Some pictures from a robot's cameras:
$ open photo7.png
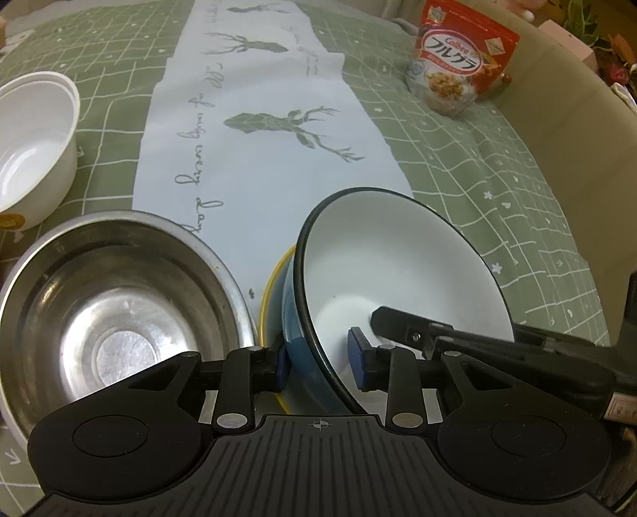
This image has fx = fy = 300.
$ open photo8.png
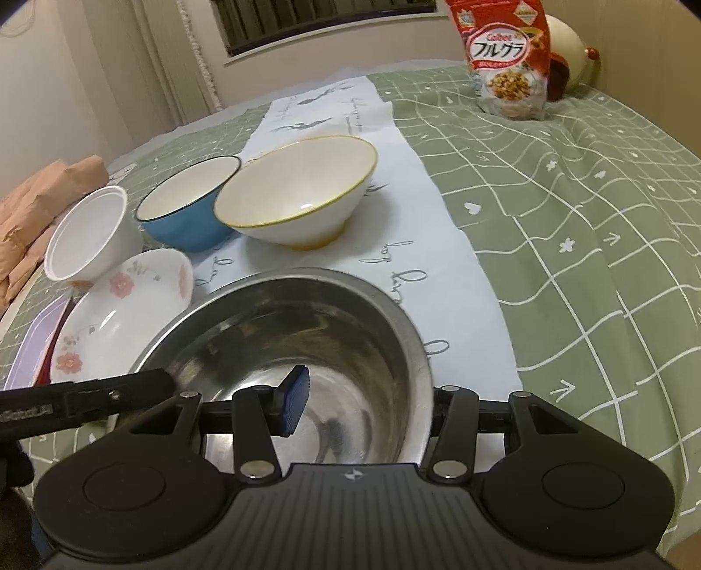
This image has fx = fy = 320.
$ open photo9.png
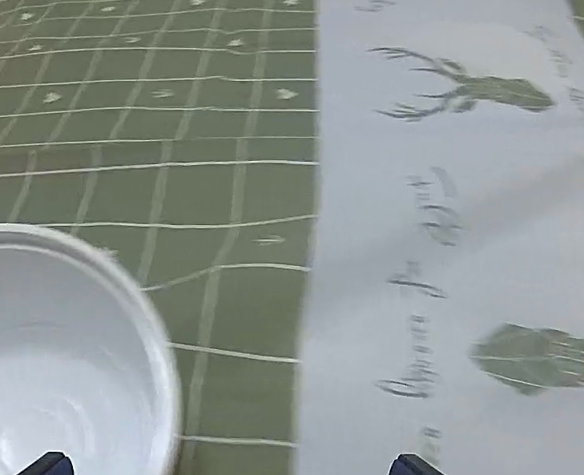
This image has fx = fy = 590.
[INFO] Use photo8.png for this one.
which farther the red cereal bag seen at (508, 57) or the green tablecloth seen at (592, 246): The red cereal bag
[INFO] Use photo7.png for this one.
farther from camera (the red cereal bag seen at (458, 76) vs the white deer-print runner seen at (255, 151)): The red cereal bag
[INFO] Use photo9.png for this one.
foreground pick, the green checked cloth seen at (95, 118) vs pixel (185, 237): Pixel (185, 237)
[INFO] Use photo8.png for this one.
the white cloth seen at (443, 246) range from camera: 249 mm
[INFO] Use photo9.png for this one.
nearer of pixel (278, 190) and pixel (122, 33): Pixel (278, 190)
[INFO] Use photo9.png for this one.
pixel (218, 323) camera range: 304 mm
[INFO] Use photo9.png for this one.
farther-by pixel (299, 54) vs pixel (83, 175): 130 mm
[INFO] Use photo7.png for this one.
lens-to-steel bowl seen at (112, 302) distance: 180 mm
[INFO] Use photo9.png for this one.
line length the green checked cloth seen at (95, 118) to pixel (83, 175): 77 mm
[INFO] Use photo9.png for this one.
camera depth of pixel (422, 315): 316 mm
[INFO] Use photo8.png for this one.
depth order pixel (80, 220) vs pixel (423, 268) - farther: Pixel (80, 220)
